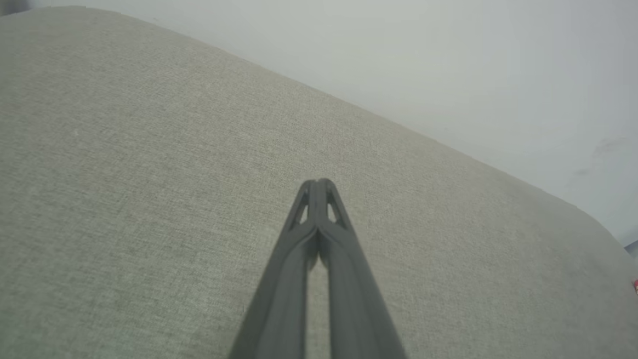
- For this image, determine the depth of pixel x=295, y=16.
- Roughly 50.8 cm.
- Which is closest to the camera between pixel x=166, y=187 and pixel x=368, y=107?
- The closer one is pixel x=166, y=187.
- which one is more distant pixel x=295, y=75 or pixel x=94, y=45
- The more distant is pixel x=295, y=75.
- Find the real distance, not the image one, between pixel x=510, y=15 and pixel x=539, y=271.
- Best guess: 46.4 cm.
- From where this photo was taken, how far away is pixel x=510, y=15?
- I'd estimate 46.9 cm.
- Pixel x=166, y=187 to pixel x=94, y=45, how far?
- roughly 22.4 cm
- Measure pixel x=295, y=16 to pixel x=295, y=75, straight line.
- It comes to 11.9 cm.
